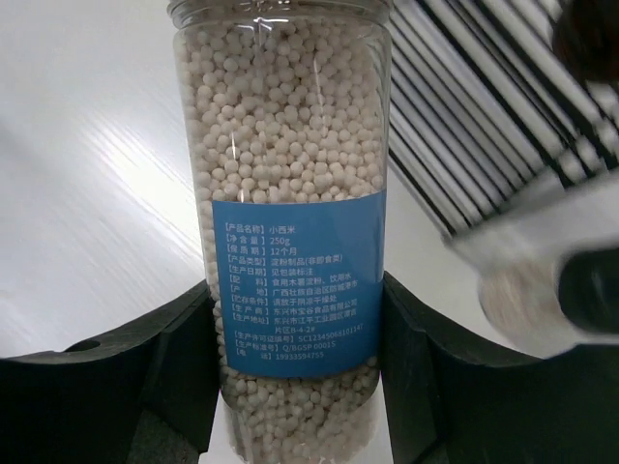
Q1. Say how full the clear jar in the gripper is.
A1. Full or nearly full

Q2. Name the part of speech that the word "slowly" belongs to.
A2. The word "slowly" is an adverb.

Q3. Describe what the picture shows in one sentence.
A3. A clear plastic jar full of small off-white balls, with a blue label printed in Chinese, is held between two black gripper fingers above a pale surface.

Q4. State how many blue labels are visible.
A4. There is one blue label.

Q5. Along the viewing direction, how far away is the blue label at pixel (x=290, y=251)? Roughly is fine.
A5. The camera is 4 in from the blue label at pixel (x=290, y=251).

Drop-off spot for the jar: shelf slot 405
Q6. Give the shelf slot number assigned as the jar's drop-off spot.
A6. The jar's drop-off spot is shelf slot 405.

